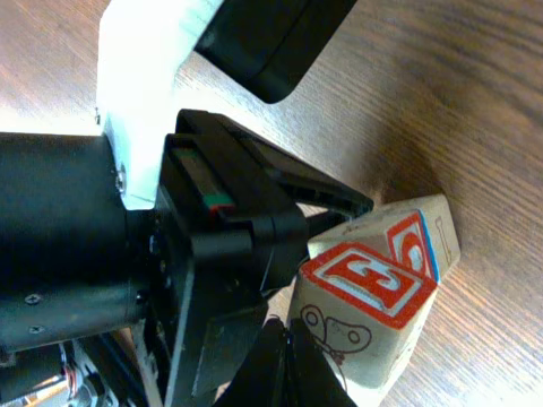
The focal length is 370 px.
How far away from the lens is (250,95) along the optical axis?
0.678 feet

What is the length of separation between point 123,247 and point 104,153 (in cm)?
2.5

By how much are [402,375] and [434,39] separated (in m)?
0.157

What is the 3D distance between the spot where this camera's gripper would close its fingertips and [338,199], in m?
0.065

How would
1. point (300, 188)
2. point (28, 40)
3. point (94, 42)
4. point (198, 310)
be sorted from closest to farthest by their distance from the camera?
point (198, 310) → point (300, 188) → point (94, 42) → point (28, 40)

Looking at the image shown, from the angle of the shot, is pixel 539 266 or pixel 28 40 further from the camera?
pixel 28 40

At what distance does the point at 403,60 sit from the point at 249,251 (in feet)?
0.403

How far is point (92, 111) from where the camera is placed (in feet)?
1.017

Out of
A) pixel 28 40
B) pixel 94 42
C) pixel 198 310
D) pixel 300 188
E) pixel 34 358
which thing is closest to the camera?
pixel 198 310

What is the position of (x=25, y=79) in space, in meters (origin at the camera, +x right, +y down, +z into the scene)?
(-0.248, -0.125, 0.376)

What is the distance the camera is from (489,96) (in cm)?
13.8

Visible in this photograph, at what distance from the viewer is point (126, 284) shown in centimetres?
9.5

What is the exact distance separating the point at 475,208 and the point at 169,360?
128 millimetres

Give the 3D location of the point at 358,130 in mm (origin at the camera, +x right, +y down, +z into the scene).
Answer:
(41, -35, 172)

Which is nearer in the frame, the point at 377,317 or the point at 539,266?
the point at 377,317

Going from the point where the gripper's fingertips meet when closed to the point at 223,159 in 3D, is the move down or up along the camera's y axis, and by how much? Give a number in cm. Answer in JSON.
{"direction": "up", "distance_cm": 4.5}

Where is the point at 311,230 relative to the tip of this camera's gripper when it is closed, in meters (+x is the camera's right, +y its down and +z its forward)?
(0.013, -0.024, 0.052)

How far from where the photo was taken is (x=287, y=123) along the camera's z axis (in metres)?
0.196

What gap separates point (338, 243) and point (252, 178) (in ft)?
0.125

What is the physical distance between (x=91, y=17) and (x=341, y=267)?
0.295m

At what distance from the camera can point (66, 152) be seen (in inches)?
3.56

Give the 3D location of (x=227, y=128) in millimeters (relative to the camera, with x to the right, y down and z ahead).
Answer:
(-14, -24, 116)

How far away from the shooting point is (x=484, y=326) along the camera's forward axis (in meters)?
0.153

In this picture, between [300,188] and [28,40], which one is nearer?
[300,188]

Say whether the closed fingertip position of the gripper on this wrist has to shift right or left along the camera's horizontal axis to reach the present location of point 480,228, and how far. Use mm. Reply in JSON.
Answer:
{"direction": "right", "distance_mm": 83}

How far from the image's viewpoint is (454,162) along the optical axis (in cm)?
15.0

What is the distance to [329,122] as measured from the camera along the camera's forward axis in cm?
18.1
